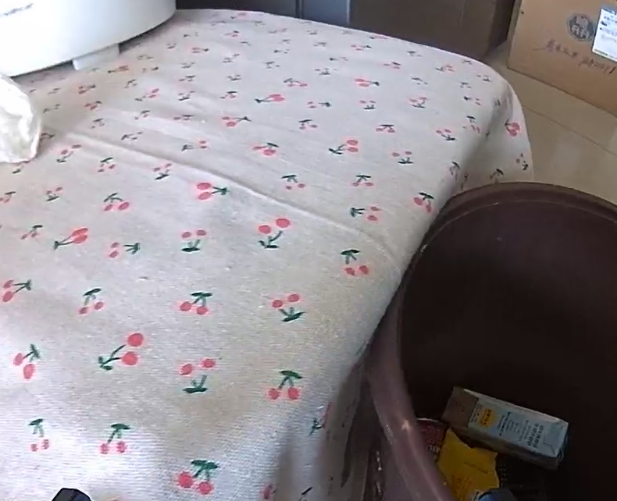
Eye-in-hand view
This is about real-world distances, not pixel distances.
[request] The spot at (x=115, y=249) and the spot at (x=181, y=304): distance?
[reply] 0.047 m
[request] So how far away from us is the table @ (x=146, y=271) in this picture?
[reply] 0.183 m
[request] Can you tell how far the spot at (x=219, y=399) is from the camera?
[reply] 0.143 m
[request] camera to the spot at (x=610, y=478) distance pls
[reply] 0.320 m
